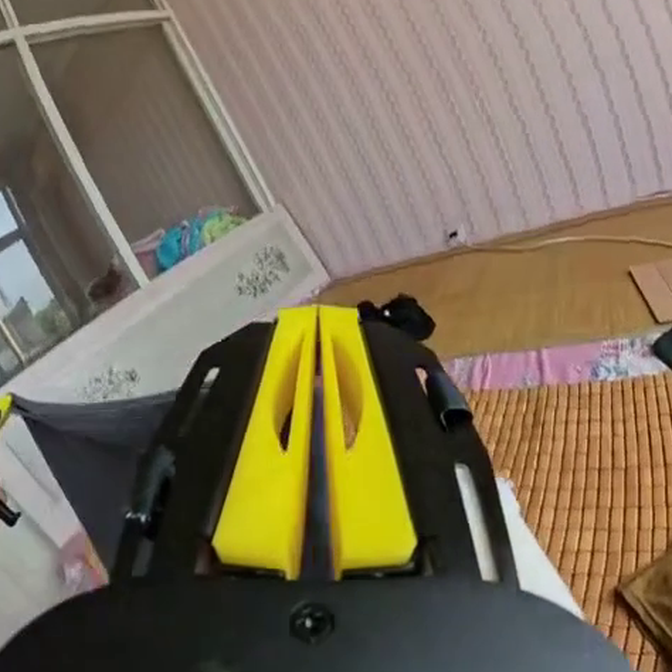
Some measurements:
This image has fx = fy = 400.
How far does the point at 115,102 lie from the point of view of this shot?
Roughly 1464 mm from the viewpoint.
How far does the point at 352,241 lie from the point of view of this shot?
Roughly 1985 mm from the viewpoint.
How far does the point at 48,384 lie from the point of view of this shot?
Roughly 1108 mm from the viewpoint.
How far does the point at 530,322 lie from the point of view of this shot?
Roughly 998 mm from the viewpoint.
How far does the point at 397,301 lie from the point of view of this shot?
Roughly 1384 mm from the viewpoint.
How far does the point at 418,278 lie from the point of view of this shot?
Roughly 1610 mm from the viewpoint.
